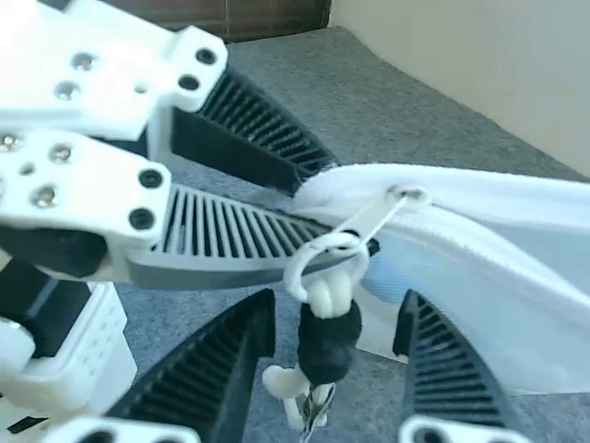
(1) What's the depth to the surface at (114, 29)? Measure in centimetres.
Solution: Approximately 11.3cm.
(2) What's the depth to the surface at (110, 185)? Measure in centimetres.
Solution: Approximately 9.4cm.
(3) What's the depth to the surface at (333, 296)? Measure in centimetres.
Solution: Approximately 12.1cm.
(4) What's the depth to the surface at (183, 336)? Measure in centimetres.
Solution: Approximately 28.8cm.
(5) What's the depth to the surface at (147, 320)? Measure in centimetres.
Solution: Approximately 29.5cm.
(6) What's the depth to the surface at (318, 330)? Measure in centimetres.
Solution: Approximately 11.8cm.
